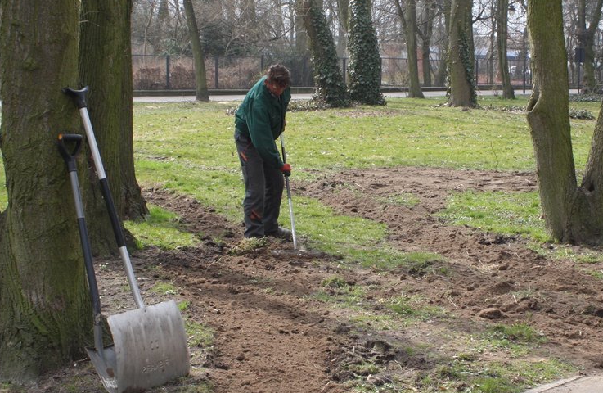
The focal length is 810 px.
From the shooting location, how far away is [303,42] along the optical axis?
47.0 m

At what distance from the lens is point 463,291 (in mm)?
7171

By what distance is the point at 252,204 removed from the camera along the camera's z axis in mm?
8991

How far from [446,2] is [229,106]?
17.6 m

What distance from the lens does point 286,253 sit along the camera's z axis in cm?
854

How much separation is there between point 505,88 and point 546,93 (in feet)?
95.5

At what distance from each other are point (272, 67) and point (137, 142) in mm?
9874

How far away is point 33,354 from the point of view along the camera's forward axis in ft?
16.5

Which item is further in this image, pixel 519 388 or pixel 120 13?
pixel 120 13

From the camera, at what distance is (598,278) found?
7.57 metres

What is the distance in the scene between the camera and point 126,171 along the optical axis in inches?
374

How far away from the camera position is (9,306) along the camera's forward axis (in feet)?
16.7

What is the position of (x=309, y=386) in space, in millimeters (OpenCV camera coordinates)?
(52, 1199, 5120)

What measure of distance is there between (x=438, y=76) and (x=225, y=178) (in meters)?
41.1

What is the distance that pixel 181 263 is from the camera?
26.5 feet

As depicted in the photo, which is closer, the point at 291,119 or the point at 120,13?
the point at 120,13

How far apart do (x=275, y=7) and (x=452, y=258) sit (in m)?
37.0

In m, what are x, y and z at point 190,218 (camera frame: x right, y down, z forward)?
(-1.43, 0.28, 10.40)

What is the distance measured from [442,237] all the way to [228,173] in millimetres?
5352

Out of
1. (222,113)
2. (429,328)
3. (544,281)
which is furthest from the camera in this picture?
(222,113)

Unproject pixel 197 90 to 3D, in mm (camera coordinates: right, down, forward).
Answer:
(-4293, -4376, 33607)

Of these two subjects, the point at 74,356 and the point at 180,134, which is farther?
the point at 180,134

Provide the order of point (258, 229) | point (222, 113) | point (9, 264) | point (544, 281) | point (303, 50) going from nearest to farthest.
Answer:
point (9, 264) → point (544, 281) → point (258, 229) → point (222, 113) → point (303, 50)
